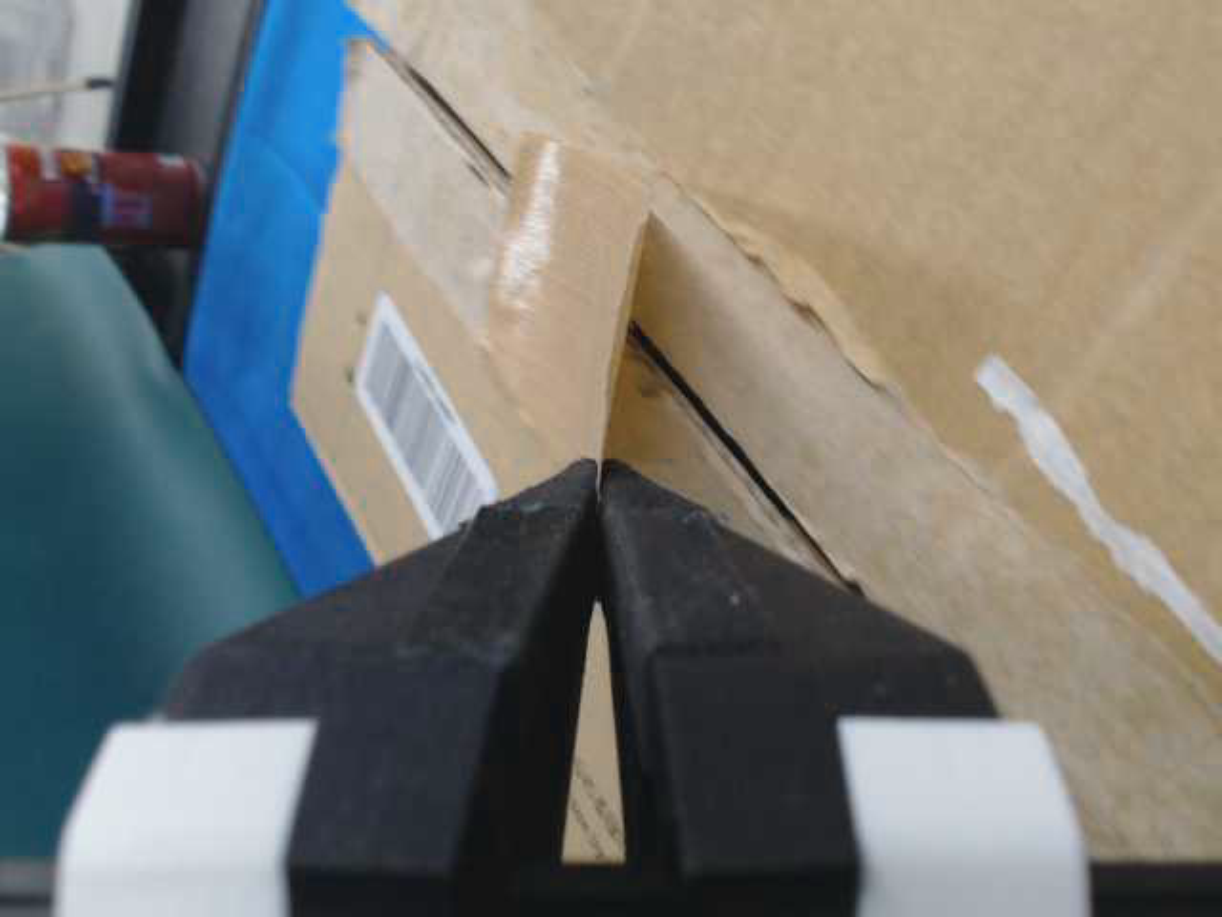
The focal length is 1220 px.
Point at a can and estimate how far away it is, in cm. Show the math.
Location: (62, 195)
Edge pixels: (100, 243), (104, 151)
Span in the image = √((104 - 100)² + (243 - 151)²) = 92 px
True span ≈ 5.1 cm
Distance = focal length × true span / span in the image = 1220 × 5.1 / 92 = 67.6 cm
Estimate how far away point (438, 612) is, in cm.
8.8
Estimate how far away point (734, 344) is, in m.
0.177
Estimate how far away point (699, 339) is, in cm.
18.3
